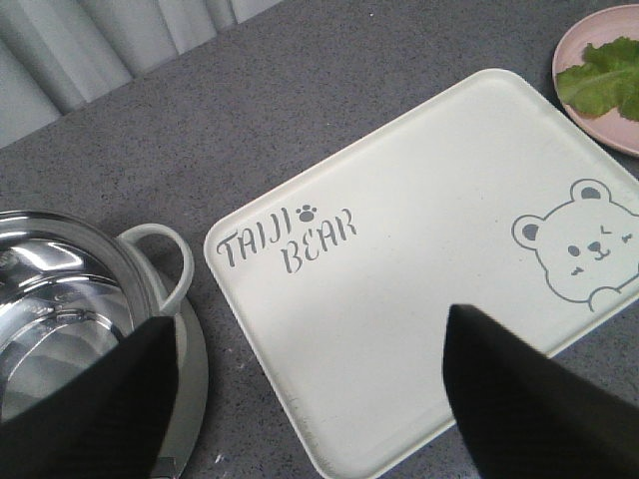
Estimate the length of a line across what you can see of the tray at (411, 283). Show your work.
Real span: about 37.6 cm
Edges: (264, 368), (617, 165)
Span in the image = sqrt((617 - 264)^2 + (368 - 165)^2) = 407 px
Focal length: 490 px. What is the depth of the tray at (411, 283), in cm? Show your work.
Depth = focal length * real span / span in the image = 490 * 37.6 / 407 = 45.3 cm
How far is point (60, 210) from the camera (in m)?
0.544
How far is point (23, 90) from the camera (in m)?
0.560
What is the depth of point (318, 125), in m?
0.550
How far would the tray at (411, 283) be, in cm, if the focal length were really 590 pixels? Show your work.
Depth = focal length * real span / span in the image = 590 * 37.6 / 407 = 54.5 cm
